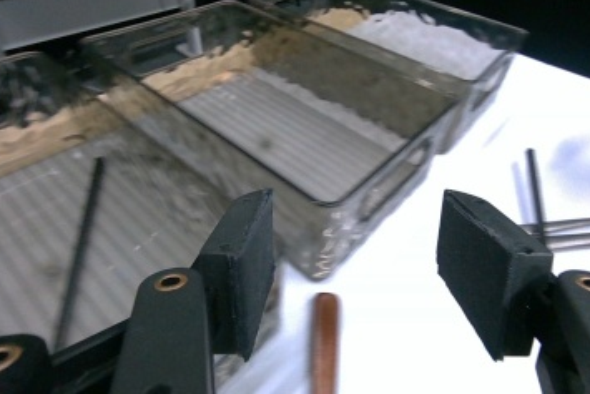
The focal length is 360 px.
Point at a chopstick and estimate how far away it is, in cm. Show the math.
Position in the image: (326, 303)
Edge pixels: (311, 343), (338, 343)
Apparent size = 338 - 311 = 27 px
Actual size ≈ 1.5 cm
Depth = focal length * actual size / apparent size = 360 * 1.5 / 27 = 20.0 cm
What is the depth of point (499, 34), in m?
0.379
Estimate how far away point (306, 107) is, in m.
0.371
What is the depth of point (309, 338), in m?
0.212
